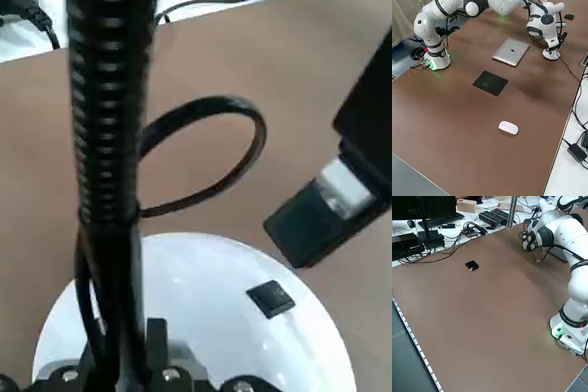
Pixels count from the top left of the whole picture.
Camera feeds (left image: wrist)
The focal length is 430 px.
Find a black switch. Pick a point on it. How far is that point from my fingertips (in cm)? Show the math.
Where the fingertips would meet: pixel (132, 342), depth ≈ 15.6 cm
Black switch: pixel (272, 298), depth ≈ 20.4 cm
Forward = object depth − fingertip depth = 20.4 − 15.6 = 4.8 cm
Right of the fingertips ≈ 6.4 cm
Down from the fingertips ≈ -0.5 cm
Total distance = √(forward² + right² + down²) = √(4.8² + 6.4² + (-0.5)²) = 8.0 cm
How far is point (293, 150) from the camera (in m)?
0.323
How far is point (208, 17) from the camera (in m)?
0.456
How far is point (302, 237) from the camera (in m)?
0.157
